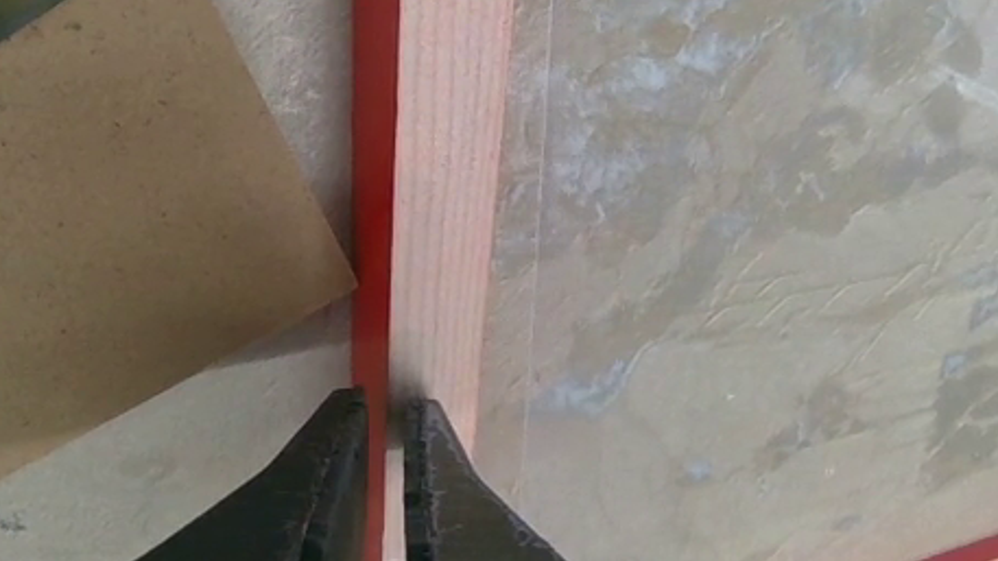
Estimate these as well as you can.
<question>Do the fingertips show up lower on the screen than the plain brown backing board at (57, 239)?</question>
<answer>Yes.</answer>
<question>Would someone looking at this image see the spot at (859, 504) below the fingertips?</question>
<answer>Yes.</answer>
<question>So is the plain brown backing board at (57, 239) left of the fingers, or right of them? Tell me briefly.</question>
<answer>Left for the plain brown backing board at (57, 239).</answer>
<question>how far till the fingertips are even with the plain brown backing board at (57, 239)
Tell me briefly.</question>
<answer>About 0.9 centimetres along the axis.</answer>
